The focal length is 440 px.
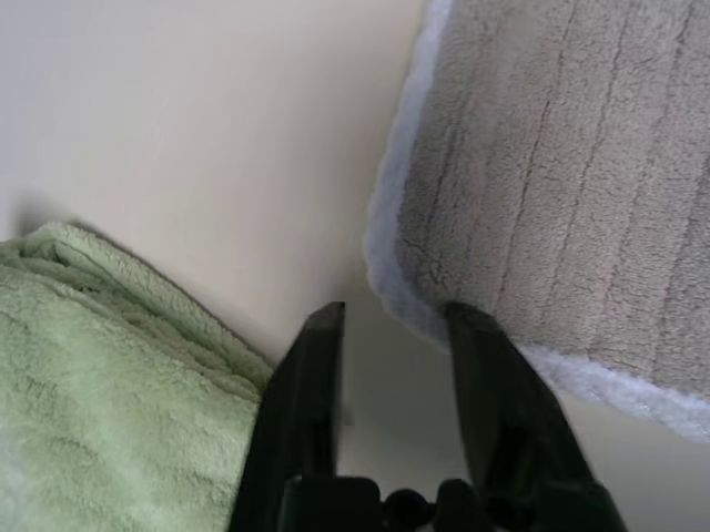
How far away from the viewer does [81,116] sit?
183 millimetres

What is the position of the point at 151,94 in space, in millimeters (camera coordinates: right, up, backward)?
(-79, 68, -168)

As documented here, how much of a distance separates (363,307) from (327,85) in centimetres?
7.3

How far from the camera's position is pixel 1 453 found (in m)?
0.146

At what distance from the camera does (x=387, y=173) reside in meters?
0.135

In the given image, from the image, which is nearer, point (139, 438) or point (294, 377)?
point (294, 377)

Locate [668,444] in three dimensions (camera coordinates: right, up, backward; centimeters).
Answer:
(8.4, -4.7, -11.7)

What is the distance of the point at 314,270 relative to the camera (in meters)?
0.150

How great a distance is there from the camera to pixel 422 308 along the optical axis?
0.445 feet

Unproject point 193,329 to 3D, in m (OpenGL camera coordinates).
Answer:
(-0.060, -0.022, -0.163)

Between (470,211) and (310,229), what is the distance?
5.4 cm

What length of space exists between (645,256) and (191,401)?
0.137 metres

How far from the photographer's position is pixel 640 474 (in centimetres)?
12.0

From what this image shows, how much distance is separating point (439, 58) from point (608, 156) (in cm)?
5.3

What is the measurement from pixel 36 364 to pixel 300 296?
0.094m

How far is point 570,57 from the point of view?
0.112 meters

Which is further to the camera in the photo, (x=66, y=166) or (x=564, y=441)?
(x=66, y=166)

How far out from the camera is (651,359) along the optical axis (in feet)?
0.366

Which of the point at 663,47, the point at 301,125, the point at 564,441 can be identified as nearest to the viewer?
the point at 564,441

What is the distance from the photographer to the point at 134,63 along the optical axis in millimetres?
169

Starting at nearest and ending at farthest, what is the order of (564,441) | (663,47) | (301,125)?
(564,441)
(663,47)
(301,125)

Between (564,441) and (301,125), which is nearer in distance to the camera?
(564,441)
